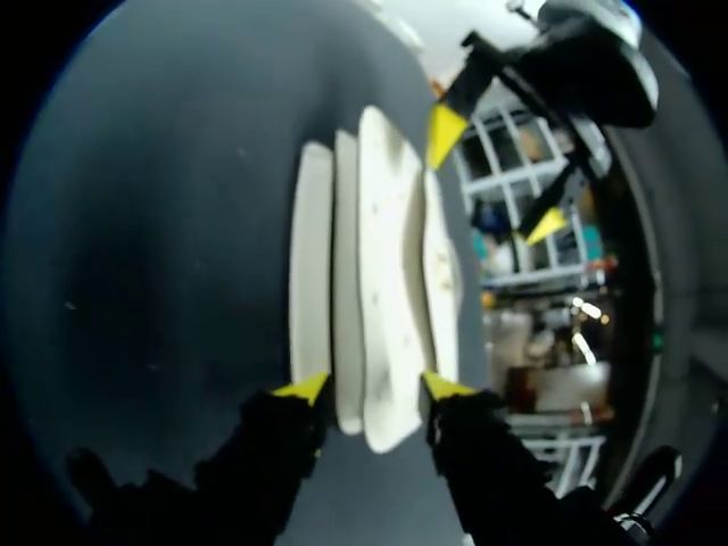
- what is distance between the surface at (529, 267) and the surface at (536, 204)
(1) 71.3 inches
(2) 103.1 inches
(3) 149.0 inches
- 2
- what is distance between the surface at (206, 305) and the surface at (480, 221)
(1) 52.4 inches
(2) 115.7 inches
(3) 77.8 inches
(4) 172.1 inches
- 2
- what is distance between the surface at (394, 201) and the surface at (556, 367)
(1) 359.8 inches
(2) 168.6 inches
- 2
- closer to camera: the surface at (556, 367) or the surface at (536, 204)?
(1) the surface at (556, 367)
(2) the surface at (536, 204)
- 2
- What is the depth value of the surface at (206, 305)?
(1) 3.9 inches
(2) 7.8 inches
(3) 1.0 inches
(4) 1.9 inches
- 1
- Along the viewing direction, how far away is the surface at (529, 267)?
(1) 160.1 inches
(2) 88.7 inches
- 2
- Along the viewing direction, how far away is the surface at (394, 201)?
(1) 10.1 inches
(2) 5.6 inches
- 2
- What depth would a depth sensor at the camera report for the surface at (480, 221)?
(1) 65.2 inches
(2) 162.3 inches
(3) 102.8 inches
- 3
